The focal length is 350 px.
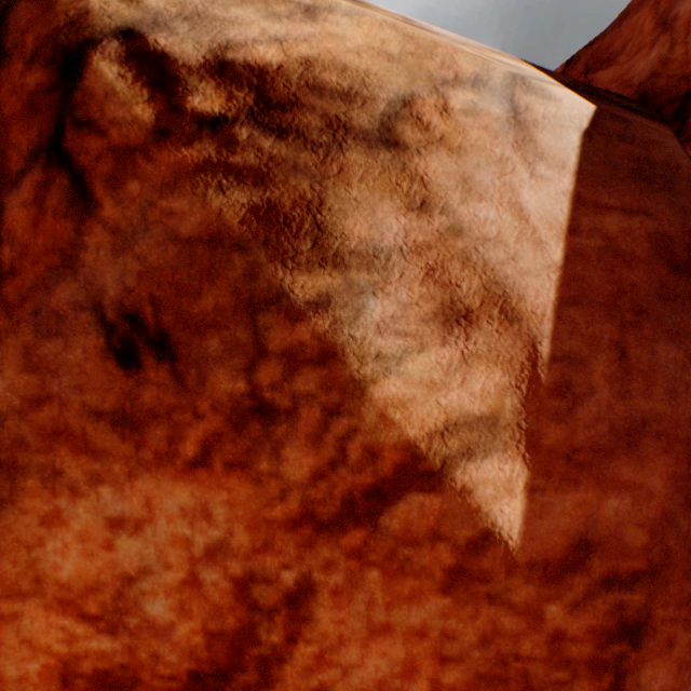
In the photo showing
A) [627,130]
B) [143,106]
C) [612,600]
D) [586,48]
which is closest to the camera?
[143,106]

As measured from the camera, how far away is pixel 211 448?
76.9 inches

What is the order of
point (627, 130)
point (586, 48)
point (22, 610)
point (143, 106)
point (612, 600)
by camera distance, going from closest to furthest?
point (143, 106) → point (612, 600) → point (22, 610) → point (627, 130) → point (586, 48)

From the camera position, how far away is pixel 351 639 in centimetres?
201

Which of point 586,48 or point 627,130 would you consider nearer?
point 627,130

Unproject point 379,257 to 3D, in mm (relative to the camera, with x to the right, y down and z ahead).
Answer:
(193, -500, 1962)

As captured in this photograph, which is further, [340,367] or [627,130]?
[627,130]

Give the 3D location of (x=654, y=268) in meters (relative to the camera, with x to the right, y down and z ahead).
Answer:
(2.13, -0.53, 2.38)

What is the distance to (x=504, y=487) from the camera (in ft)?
6.36

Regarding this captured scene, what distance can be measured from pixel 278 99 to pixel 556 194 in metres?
1.85

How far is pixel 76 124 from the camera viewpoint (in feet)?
5.97

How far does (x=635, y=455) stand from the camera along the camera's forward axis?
214cm

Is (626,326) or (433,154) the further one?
(626,326)

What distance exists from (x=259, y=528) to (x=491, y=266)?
2072mm

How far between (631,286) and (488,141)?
136 centimetres

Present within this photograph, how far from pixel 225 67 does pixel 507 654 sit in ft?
12.0

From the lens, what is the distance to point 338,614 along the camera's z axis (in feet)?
6.57

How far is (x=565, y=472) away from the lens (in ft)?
6.66

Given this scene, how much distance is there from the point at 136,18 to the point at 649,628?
4574 millimetres

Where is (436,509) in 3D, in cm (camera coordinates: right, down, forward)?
(50, 90, 190)

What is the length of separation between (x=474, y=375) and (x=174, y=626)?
2.34m

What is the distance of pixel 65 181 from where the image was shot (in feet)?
6.08

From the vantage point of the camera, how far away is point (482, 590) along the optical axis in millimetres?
1928
